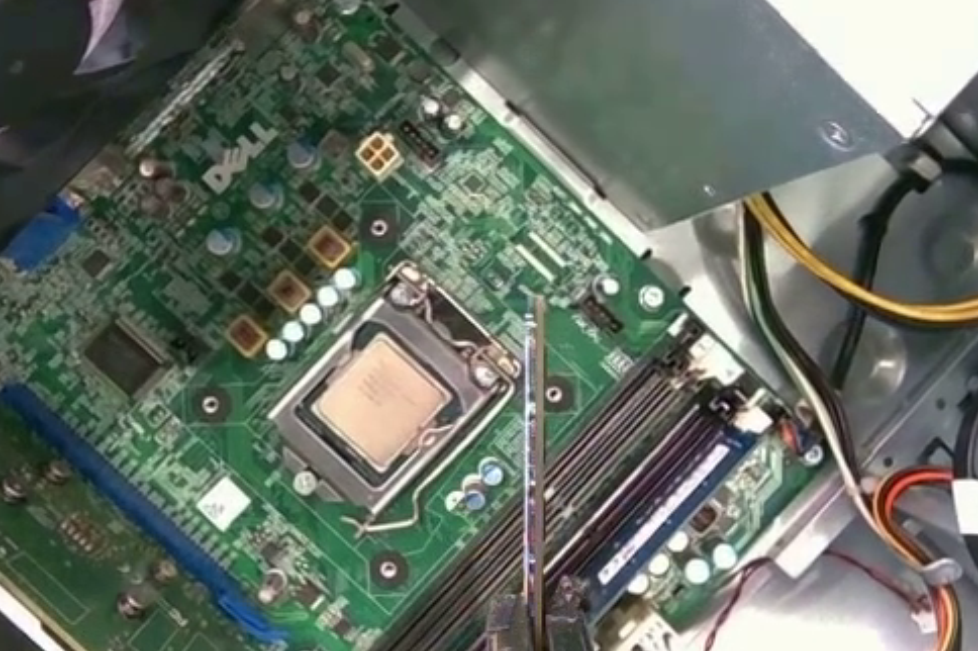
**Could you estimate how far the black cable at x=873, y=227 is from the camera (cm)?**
26.7 centimetres

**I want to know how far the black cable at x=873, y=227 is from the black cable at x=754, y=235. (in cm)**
5.4 centimetres

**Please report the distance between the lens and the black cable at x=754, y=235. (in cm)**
24.3 centimetres

